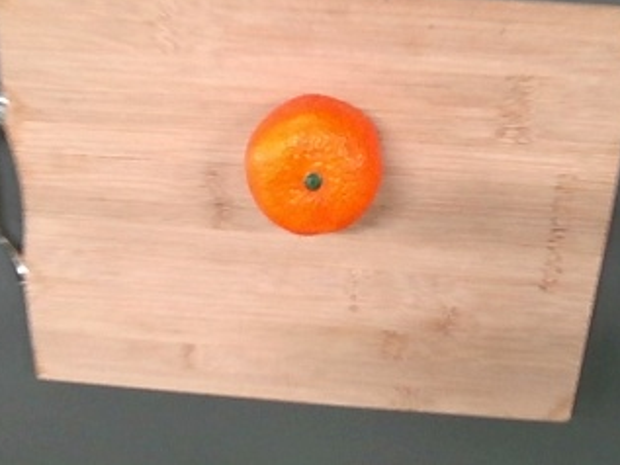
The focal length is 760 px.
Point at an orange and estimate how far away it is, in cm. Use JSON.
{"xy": [315, 151], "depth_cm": 35.3}
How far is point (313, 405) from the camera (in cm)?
47.8
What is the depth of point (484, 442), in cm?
47.9
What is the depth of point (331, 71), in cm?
39.2
